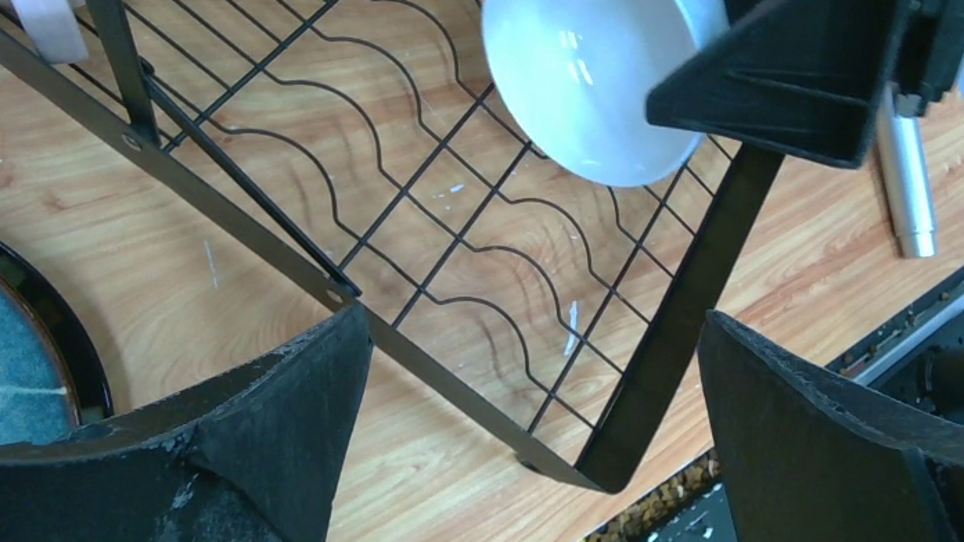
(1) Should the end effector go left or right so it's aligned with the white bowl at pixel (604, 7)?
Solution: Right.
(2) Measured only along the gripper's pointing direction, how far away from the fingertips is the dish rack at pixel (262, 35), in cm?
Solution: About 20.3 cm.
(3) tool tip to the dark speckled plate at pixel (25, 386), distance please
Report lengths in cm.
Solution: About 18.1 cm.
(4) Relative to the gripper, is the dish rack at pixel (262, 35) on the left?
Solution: Yes.
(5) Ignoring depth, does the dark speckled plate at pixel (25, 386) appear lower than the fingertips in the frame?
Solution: Yes.
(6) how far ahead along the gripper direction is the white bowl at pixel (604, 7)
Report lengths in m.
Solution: About 0.156 m.
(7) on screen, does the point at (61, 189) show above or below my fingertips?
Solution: Above.
